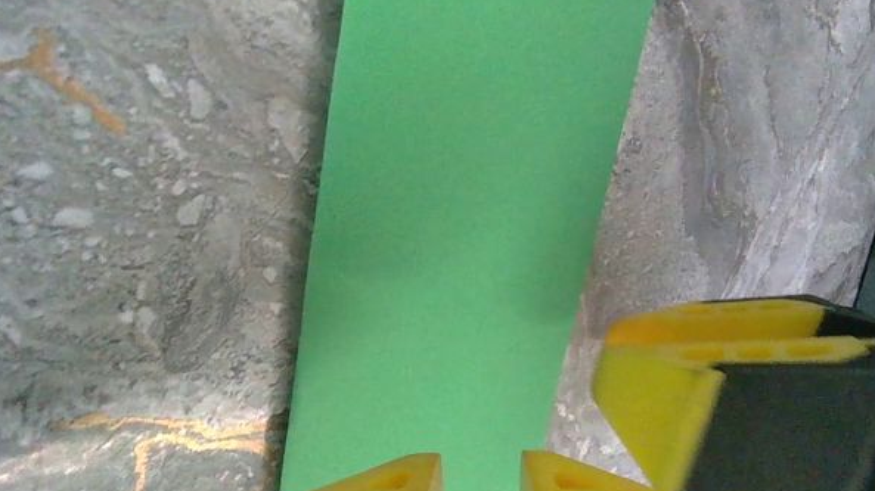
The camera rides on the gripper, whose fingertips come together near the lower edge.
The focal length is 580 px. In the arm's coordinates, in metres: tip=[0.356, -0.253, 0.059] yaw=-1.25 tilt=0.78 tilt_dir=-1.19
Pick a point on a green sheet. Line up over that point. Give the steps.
Green sheet: at (495, 25)
Where the gripper would land: (335, 377)
Offset right in the picture: about 0.045 m
Offset up in the picture: about 0.067 m
Picture right, in the arm's axes = (cos(yaw), sin(yaw)) = (cos(-1.25), sin(-1.25)) = (0.315, -0.949)
Picture up, in the arm's axes = (-sin(yaw), cos(yaw)) = (0.949, 0.315)
Move = offset right * picture right + offset up * picture up = 0.045 * (0.315, -0.949) + 0.067 * (0.949, 0.315) = (0.078, -0.022) m
New position = tip + move = (0.356, -0.253) + (0.078, -0.022) = (0.434, -0.275) m
Length of the move = sqrt(0.078^2 + (-0.022)^2) = 0.081 m
Lined up before the move (within 0.02 m)? 0.081 >= 0.02, so no
